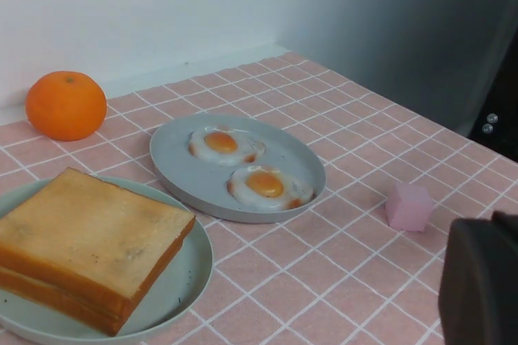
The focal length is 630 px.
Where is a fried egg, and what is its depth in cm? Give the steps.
Position in the image: (261, 187)
Endpoints: (227, 188), (312, 188)
Size in the image = 312 - 227 = 85 px
Physical size ≈ 8.8 cm
Distance = focal length * physical size / size in the image = 630 * 8.8 / 85 = 65.2 cm
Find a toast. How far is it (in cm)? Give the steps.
Position in the image: (89, 237)
Endpoints: (18, 205), (164, 269)
Size in the image = sqrt((164 - 18)^2 + (269 - 205)^2) = 159 px
Physical size ≈ 11.7 cm
Distance = focal length * physical size / size in the image = 630 * 11.7 / 159 = 46.4 cm
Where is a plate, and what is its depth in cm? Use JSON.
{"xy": [27, 318], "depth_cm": 42.2}
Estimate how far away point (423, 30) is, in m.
1.382
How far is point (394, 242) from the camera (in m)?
0.616
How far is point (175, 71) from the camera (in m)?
0.827
